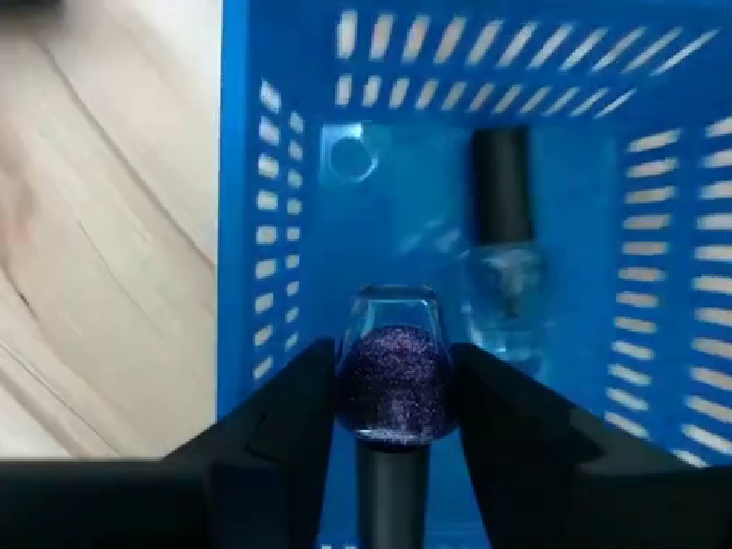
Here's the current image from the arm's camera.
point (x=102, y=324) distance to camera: 14.4 centimeters
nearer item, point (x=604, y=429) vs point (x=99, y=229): point (x=604, y=429)
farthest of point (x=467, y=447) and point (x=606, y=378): point (x=606, y=378)
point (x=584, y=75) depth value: 11.4 centimeters
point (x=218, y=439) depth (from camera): 6.2 centimeters
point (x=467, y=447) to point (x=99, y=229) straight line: 11.9 centimeters
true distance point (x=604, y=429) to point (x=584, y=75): 8.3 centimeters
